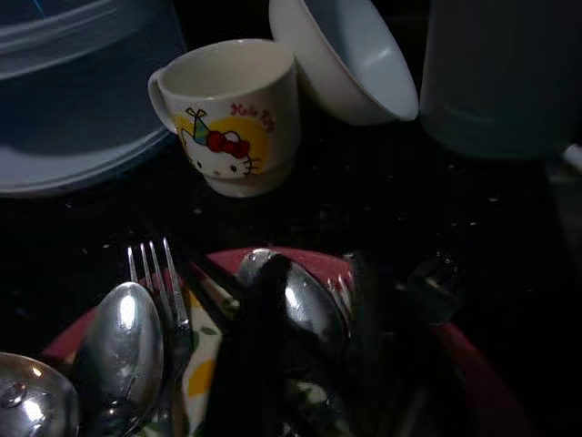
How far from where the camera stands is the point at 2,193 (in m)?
0.29

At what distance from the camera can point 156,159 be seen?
0.32 m

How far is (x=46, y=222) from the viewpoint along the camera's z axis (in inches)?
10.81

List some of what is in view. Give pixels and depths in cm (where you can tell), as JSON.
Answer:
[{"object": "tilted white bowl", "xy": [340, 55]}, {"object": "cartoon mug", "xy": [232, 114], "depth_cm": 21.1}, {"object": "spoon bowl", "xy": [308, 304], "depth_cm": 15.6}]

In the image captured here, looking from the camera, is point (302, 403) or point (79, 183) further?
point (79, 183)

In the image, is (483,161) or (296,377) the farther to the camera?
(483,161)

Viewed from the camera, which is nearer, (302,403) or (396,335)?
(396,335)

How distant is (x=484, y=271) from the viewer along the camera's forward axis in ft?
0.70

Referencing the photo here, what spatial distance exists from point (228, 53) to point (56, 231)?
0.18 m

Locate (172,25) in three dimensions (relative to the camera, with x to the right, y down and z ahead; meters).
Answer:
(-0.095, -0.150, 0.289)

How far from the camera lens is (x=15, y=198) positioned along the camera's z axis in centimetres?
29.7

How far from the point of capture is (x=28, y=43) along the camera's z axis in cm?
22.0

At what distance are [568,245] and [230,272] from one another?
203 mm

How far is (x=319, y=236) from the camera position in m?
0.24

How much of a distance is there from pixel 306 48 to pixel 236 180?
10.1 centimetres

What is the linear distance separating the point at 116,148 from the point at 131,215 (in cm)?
7.0

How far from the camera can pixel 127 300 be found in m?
0.18

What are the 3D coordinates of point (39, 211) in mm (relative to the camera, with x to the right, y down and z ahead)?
(-197, -4, 285)
